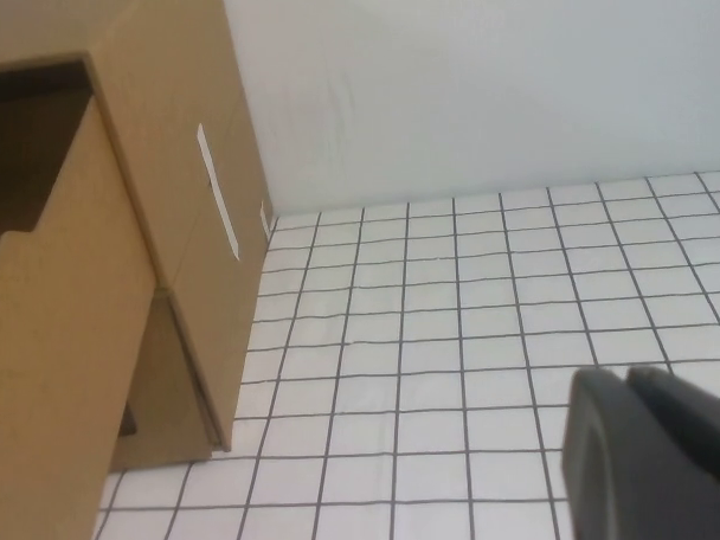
[request] Say how far point (x=192, y=373) is from point (x=422, y=396). (Unit: millimetres)
[reply] 166 mm
[request] Looking at this photo, what's the depth of the plain pale wall seen at (x=508, y=85) (millimetres)?
[reply] 687 mm
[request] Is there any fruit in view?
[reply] No, there is no fruit in view.
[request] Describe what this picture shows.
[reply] A brown cardboard structure stands on the left of a white surface with dark grid lines, with a plain pale wall behind and a blurry dark grey object at the lower right.
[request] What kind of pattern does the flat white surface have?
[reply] It has a grid of dark lines.
